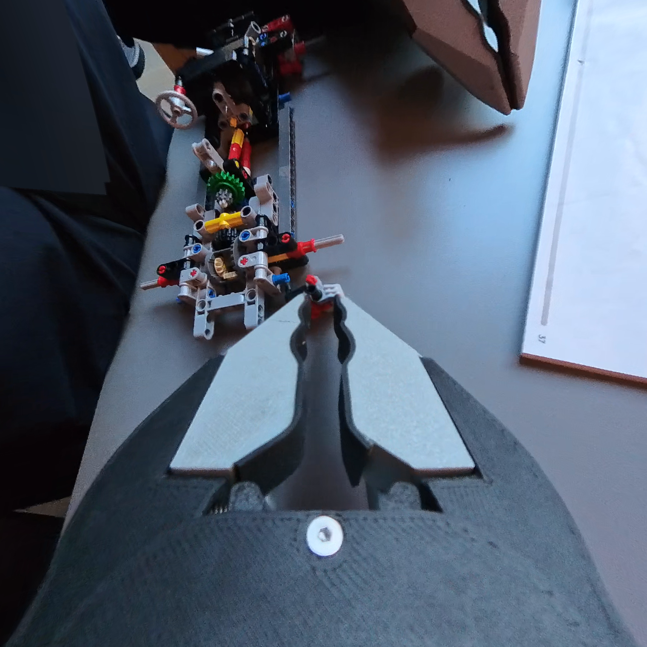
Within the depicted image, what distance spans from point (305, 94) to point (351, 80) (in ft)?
0.113

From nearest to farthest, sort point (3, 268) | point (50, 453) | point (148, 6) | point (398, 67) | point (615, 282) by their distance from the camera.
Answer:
point (615, 282) → point (3, 268) → point (50, 453) → point (398, 67) → point (148, 6)

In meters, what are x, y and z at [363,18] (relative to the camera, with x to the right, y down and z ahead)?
(0.031, -0.235, 0.237)

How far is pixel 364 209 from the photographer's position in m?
0.180

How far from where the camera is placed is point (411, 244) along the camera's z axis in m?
0.163

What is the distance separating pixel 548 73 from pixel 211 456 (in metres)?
0.246

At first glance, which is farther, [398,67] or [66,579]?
[398,67]

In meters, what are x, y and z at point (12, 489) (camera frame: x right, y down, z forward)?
(-0.192, 0.102, 0.186)

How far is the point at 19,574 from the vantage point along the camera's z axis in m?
0.206

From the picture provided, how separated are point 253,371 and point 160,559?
0.159 feet

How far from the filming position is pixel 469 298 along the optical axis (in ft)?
0.476

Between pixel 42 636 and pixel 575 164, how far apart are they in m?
0.225

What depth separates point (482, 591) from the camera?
1.71 inches

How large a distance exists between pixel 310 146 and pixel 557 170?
14.5cm

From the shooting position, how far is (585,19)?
0.169 metres

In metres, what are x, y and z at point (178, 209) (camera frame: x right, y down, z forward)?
(-0.110, -0.087, 0.233)

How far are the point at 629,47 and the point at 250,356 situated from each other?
240mm

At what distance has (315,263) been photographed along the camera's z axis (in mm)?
179

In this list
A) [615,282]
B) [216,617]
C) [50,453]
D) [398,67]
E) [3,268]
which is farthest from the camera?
[398,67]

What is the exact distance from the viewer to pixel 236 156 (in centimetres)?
20.1

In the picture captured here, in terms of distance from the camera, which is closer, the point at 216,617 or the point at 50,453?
the point at 216,617

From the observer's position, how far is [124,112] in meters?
0.219

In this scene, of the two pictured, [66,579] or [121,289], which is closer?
[66,579]
